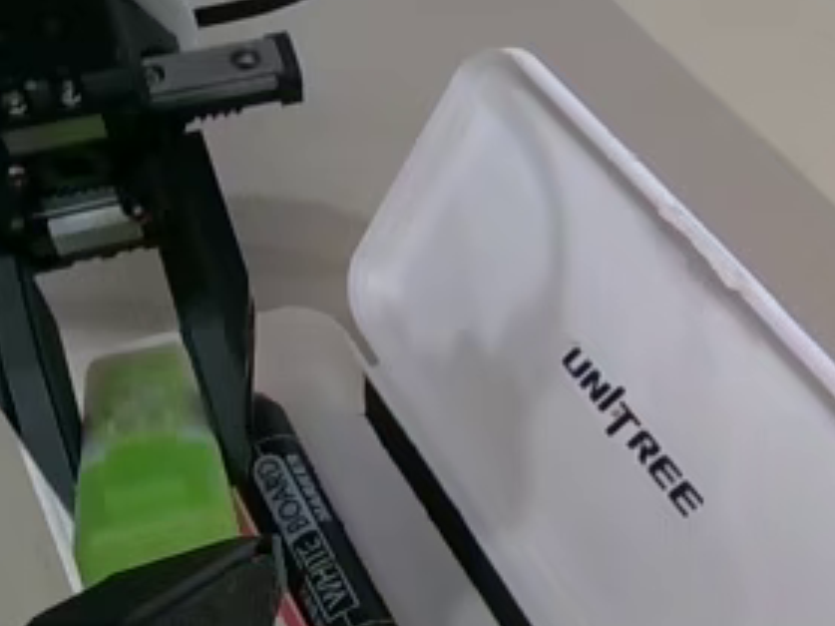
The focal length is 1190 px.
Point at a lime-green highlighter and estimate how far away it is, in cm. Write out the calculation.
Pixel: (151, 486)
Edge pixels: (78, 477), (212, 433)
Size in pixels = √((212 − 78)² + (477 − 433)²) = 141 px
Physical size ≈ 2.7 cm
Distance from the camera = focal length × physical size / size in pixels = 1190 × 2.7 / 141 = 22.8 cm
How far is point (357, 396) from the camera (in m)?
0.333
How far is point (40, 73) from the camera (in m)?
0.215
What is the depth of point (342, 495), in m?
0.312
